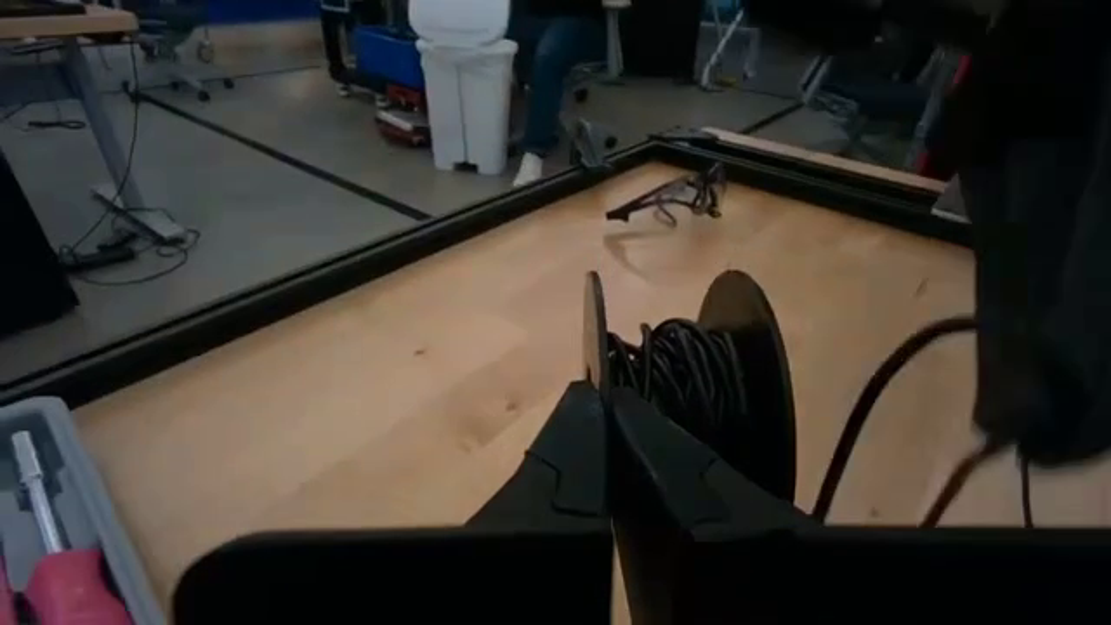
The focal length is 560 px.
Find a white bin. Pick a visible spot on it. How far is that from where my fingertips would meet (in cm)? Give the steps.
Where the fingertips would meet: pixel (611, 415), depth ≈ 11.0 cm
White bin: pixel (469, 72), depth ≈ 250.3 cm
Ahead = object depth - fingertip depth = 250.3 - 11.0 = 239.3 cm
Right of the fingertips ≈ -41.0 cm
Down from the fingertips ≈ -111.5 cm
Straight-line distance = √(ahead² + right² + down²) = √(239.3² + (-41.0)² + (-111.5)²) = 267.2 cm
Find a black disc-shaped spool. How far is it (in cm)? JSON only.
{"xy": [750, 436], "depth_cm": 13.2}
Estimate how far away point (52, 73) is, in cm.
186.9
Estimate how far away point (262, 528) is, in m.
0.229
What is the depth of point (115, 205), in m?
2.200
